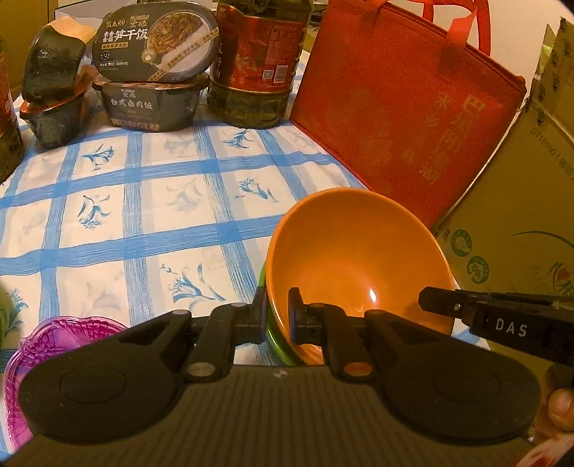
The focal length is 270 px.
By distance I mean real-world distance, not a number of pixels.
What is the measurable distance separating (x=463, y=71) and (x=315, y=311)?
315 mm

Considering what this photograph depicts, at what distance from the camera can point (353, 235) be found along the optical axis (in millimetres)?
220

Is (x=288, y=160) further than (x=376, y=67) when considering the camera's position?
Yes

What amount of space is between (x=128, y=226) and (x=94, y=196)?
77mm

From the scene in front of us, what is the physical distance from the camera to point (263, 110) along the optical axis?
1.413 feet

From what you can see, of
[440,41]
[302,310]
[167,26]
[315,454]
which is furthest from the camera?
[167,26]

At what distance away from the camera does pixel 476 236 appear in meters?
0.304

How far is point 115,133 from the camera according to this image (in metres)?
0.368

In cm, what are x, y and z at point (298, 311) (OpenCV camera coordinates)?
(0.8, 3.6, 10.9)

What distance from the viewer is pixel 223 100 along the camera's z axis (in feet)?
1.366

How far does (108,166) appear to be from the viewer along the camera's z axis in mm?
322

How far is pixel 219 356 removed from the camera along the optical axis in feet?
0.217

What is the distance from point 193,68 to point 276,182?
0.210m

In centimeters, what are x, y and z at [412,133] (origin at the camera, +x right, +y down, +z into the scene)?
(17.8, -12.7, 31.4)

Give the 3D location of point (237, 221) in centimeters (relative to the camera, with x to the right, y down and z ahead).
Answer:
(-5.0, -0.8, 31.6)

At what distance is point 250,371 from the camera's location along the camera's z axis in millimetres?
60

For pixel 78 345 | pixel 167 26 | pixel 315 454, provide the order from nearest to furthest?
1. pixel 315 454
2. pixel 78 345
3. pixel 167 26

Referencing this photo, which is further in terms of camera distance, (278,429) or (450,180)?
(450,180)

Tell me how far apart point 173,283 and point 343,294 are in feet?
0.539

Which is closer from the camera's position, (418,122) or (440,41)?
(440,41)

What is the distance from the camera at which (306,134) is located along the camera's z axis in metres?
0.476

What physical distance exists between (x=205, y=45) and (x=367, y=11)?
23.5cm

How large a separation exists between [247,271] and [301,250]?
9.1 centimetres
